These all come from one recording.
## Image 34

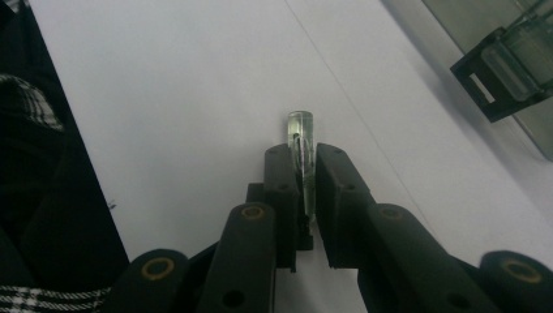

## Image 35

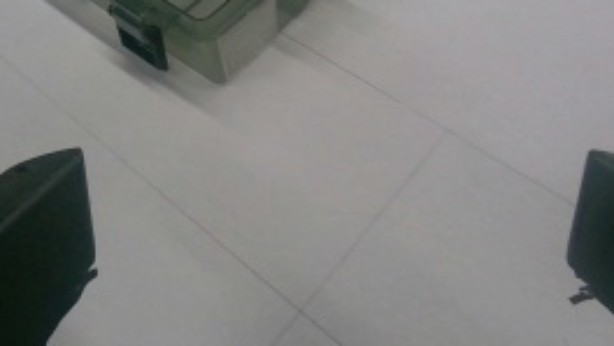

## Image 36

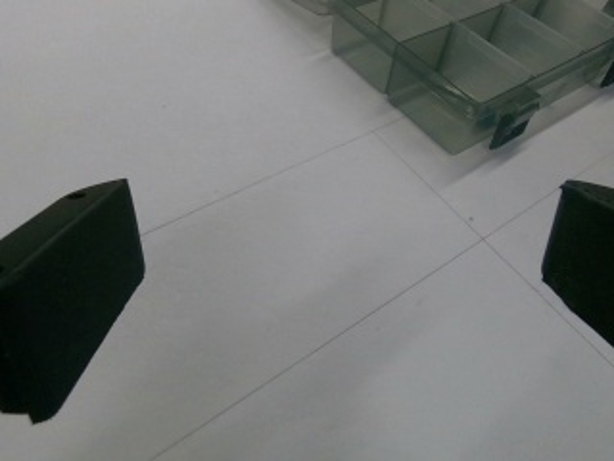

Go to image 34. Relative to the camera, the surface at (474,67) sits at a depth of 10.2 centimeters.
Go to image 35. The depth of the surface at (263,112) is 21.2 centimeters.
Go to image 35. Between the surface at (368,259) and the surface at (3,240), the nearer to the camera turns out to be the surface at (3,240).
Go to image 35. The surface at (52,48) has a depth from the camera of 23.3 centimeters.
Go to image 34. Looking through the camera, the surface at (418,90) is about 11.8 centimeters away.
